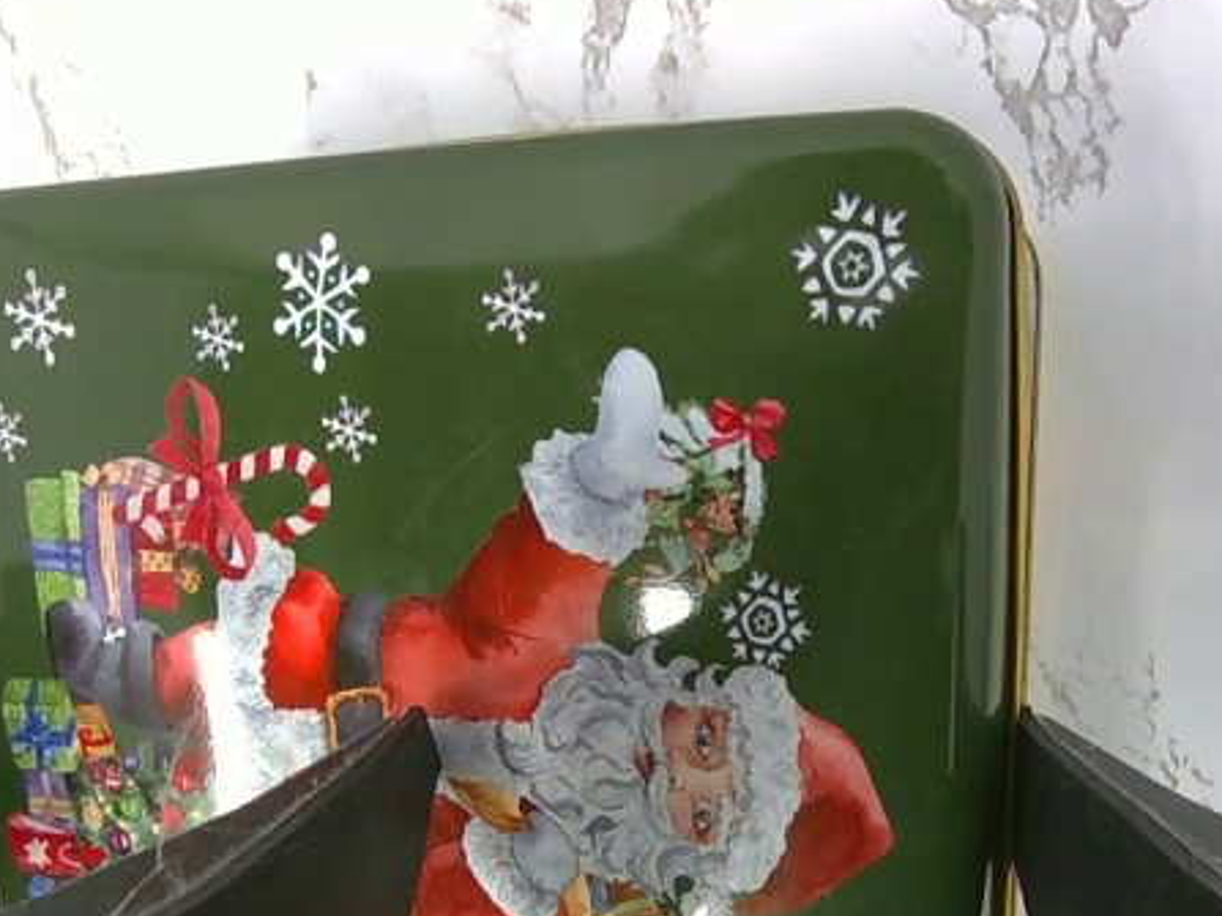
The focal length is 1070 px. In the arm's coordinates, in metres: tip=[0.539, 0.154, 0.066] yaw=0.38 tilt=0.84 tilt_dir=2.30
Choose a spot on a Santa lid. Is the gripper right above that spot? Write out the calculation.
Santa lid: at (837, 832)
Going straight down, the gripper lands at: (713, 745)
Offset right in the image: about 0.020 m
Offset up in the image: about -0.008 m
Image right, in the arm's axes = (cos(yaw), sin(yaw)) = (cos(0.38), sin(0.38)) = (0.929, 0.371)
Image up, in the arm's axes = (-sin(yaw), cos(yaw)) = (-0.371, 0.929)
Move = offset right * image right + offset up * image up = 0.020 * (0.929, 0.371) + (-0.008) * (-0.371, 0.929) = (0.022, 0.000) m
Goal = tip + move = (0.539, 0.154) + (0.022, 0.000) = (0.561, 0.154) m
Distance to move = sqrt(0.022^2 + 0.000^2) = 0.022 m
Lined up (within 0.02 m)? 0.022 >= 0.02, so no
